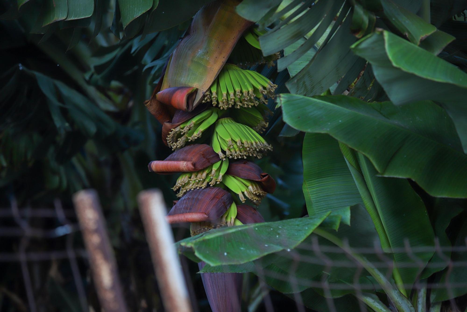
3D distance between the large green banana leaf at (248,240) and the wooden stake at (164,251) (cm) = 49
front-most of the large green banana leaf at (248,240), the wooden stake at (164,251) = wooden stake
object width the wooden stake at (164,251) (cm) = 5
